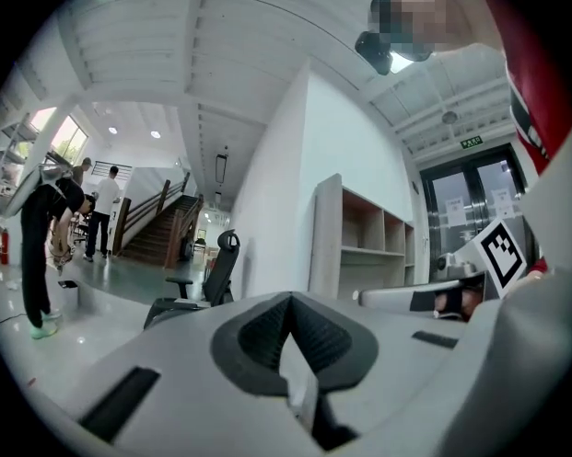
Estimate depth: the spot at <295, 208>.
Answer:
1.7 feet
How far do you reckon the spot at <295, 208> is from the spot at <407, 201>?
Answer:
4.4 feet
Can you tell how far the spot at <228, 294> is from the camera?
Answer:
5.7 feet
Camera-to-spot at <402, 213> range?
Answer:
3.3 feet
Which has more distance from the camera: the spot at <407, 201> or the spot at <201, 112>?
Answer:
the spot at <201, 112>
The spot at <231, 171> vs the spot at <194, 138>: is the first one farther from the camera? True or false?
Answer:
true
